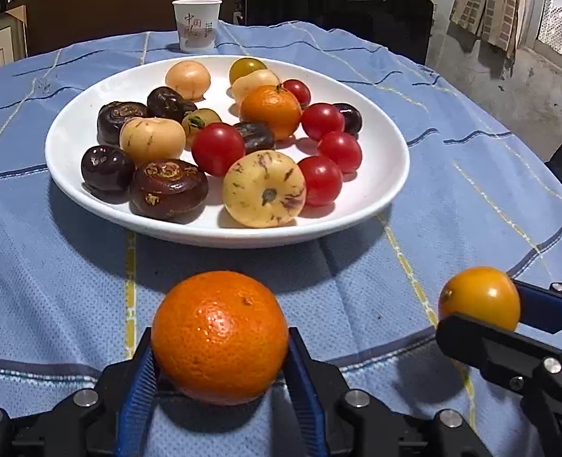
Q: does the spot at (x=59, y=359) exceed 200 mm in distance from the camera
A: Nope
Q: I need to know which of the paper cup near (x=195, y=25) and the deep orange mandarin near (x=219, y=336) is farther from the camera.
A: The paper cup
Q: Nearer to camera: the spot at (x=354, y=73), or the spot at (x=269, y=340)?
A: The spot at (x=269, y=340)
